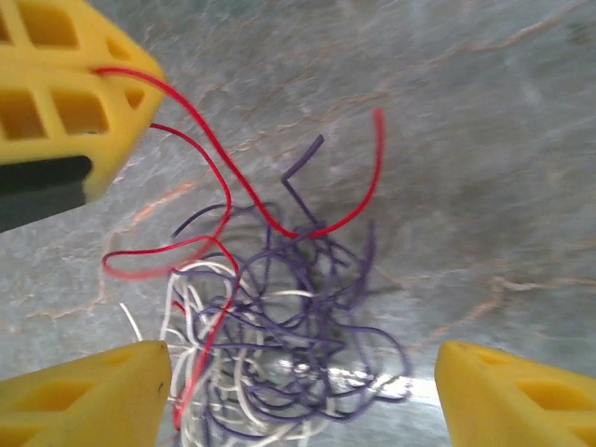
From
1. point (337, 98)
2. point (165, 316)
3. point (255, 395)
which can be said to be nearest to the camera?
point (337, 98)

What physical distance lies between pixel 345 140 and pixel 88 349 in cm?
21.7

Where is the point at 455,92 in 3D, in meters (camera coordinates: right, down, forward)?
(0.060, -0.049, 0.140)

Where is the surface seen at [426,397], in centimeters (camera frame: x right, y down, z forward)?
(5.1, 7.2, 14.6)

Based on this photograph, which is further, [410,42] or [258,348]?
[258,348]

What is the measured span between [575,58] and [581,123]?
0.074 ft

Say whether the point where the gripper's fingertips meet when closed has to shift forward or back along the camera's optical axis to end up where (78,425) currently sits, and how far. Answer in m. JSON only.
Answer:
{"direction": "back", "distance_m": 0.035}

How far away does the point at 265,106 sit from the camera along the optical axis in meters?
0.177

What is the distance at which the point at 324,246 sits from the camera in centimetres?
16.5

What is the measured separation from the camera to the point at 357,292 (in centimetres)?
15.9

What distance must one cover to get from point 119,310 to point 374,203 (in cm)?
17.4

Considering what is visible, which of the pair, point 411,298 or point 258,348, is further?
point 258,348

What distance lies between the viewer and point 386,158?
152 millimetres

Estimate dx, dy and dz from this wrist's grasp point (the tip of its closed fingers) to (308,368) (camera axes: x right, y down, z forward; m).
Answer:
(0.003, 0.034, 0.076)

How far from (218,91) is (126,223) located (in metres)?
0.099

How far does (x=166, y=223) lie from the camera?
20.7cm

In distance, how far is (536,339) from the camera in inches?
5.10

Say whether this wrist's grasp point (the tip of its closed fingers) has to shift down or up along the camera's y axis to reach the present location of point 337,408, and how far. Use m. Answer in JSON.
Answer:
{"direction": "down", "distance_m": 0.050}

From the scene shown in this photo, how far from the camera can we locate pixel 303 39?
168 millimetres

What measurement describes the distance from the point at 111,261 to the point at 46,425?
191 millimetres

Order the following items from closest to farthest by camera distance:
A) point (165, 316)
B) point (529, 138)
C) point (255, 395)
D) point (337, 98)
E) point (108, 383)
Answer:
point (108, 383) → point (529, 138) → point (337, 98) → point (255, 395) → point (165, 316)

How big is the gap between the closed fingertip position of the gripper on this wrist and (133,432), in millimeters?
41

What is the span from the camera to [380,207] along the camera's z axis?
0.154 meters

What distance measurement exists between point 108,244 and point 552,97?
24.1cm

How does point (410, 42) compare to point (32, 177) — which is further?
point (410, 42)

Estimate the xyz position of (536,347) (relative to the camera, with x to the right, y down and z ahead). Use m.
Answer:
(0.085, 0.046, 0.130)

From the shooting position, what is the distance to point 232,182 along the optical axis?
186 millimetres
